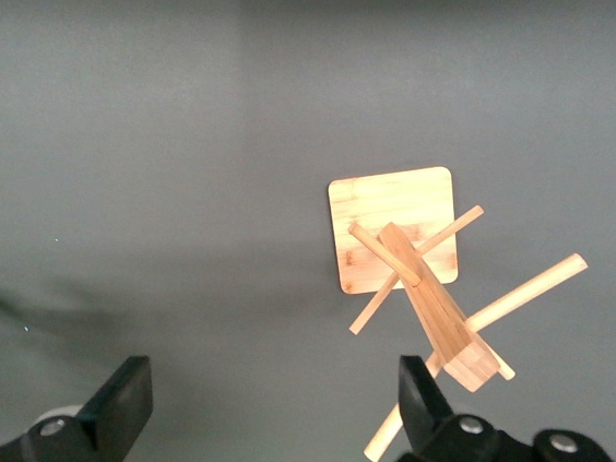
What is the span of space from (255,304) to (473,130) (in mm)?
383

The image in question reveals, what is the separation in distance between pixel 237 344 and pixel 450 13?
0.535m

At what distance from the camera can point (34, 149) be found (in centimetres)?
57.7

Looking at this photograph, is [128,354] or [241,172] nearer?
[241,172]

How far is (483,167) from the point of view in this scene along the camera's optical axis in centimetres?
56.3

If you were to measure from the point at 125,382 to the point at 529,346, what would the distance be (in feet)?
2.057

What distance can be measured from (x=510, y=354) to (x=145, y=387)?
0.601m

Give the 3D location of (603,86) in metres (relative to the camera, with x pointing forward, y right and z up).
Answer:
(0.536, 0.372, 0.182)

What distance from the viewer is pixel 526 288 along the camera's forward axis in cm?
25.5

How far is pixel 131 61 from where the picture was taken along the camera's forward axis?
54.7 cm

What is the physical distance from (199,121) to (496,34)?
39.6 cm

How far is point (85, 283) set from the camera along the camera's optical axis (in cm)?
61.9

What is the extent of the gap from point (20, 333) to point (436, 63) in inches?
28.46

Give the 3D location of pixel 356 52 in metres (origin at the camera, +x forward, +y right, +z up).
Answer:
(0.536, 0.062, 0.228)

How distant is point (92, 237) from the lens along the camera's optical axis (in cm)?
60.3

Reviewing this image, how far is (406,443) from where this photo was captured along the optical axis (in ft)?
2.166

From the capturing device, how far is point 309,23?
0.530 meters

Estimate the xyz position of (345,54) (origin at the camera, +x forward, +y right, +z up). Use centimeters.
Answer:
(53.7, 4.8, 22.7)

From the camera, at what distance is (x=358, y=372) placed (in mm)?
636

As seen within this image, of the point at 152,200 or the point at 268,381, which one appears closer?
the point at 152,200
